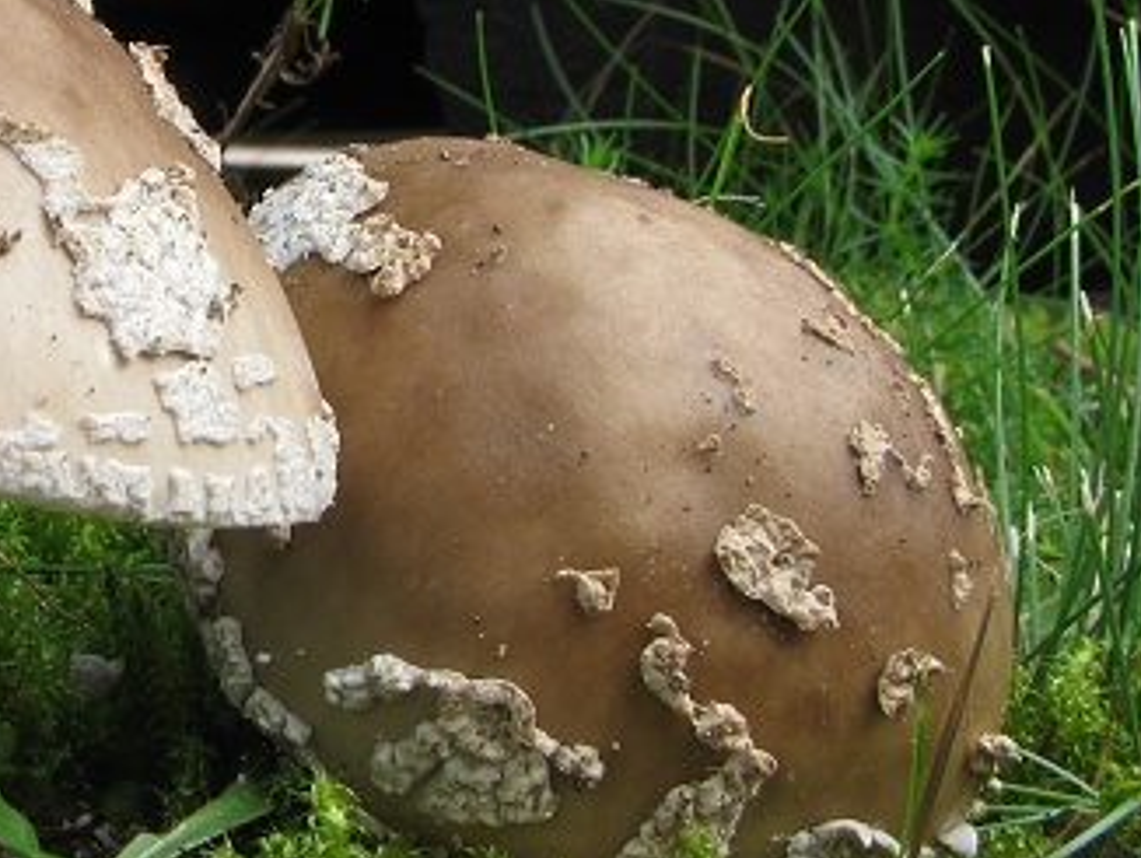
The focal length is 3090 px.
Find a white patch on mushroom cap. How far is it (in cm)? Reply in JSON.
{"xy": [463, 744], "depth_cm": 29.3}
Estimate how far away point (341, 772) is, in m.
0.303
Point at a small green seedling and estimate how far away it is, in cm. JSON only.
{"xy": [26, 845], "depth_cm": 27.8}
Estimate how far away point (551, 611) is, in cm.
29.4
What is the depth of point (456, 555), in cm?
29.6
